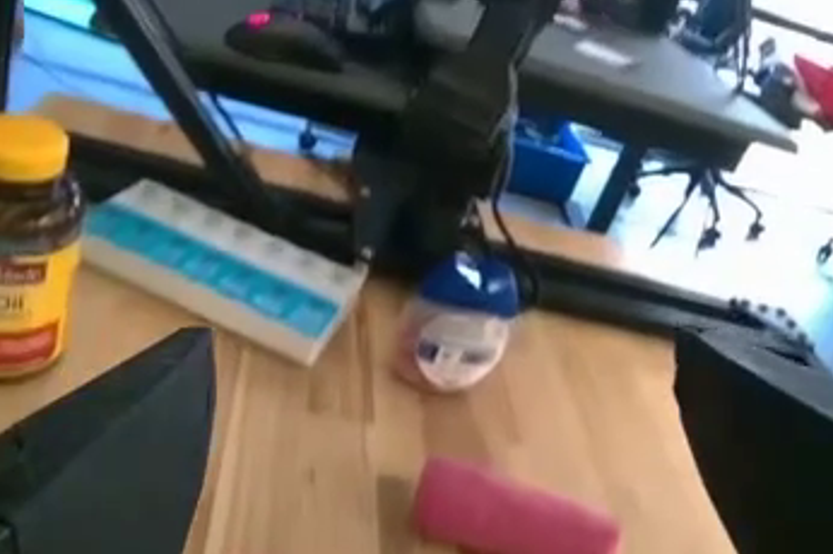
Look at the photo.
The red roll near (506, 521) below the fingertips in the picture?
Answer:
yes
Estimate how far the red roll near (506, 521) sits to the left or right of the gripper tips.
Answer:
right 2.1 inches
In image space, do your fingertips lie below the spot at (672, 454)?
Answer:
no
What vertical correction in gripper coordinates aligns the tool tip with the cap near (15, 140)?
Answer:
down 1.6 inches
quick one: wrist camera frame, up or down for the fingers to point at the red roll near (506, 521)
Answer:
down
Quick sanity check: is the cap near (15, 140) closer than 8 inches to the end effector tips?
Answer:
no
